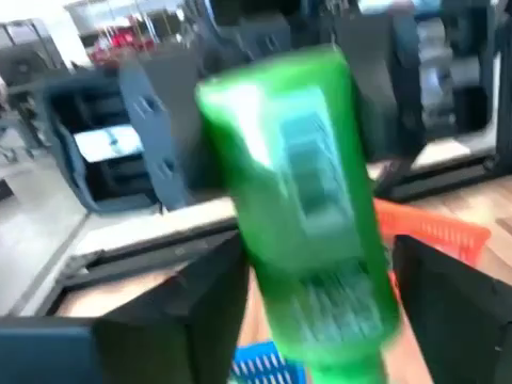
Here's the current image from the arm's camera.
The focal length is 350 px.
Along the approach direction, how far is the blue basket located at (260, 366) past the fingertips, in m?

0.135 meters

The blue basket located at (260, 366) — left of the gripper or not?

yes

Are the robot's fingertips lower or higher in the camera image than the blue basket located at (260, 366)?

higher

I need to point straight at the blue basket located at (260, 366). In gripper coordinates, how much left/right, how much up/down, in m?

0.038 meters to the left, then 0.188 meters down

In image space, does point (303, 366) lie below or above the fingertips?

below

